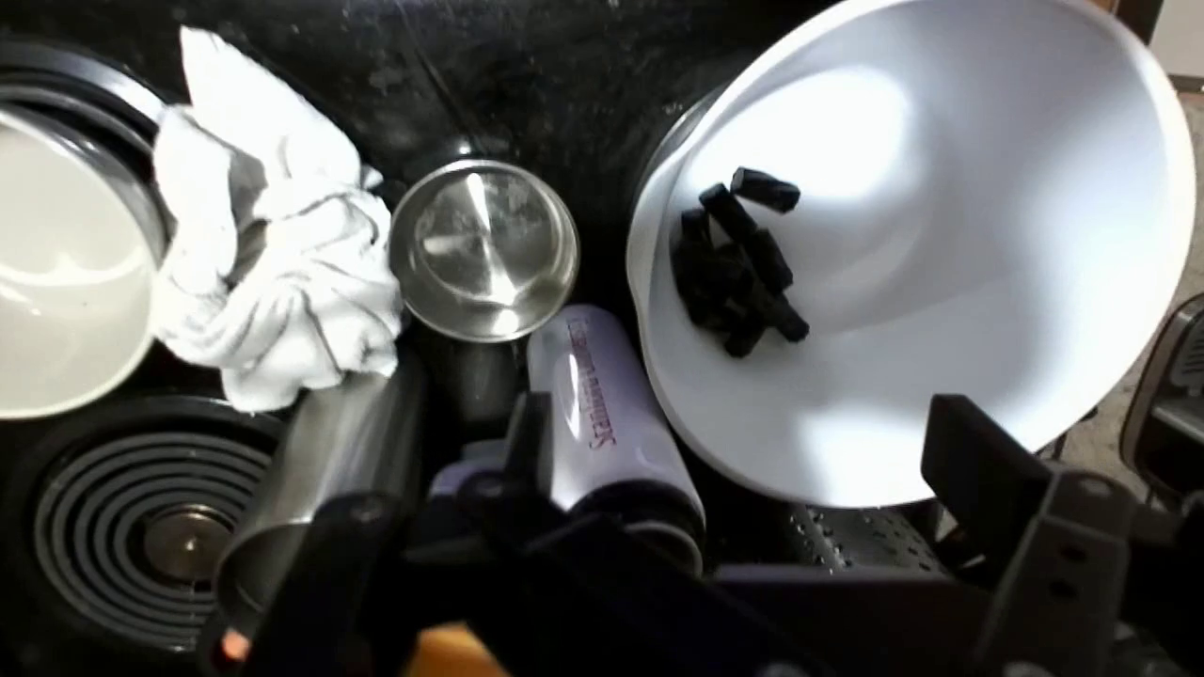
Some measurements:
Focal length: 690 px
(1) What's the distance from my viewpoint to the steel cup?
Solution: 42.4 centimetres
(2) how far the steel cup at (485, 250) from the cloth at (282, 254)
Solution: 12.0 centimetres
(3) I'm about to grab the steel cup. How wide is it?
Solution: 10.7 centimetres
(4) How far away does the cloth sit from the point where this was shot?
Solution: 34.2 centimetres
(5) Which has more distance from the camera: the bottle or the white bowl?
Solution: The white bowl
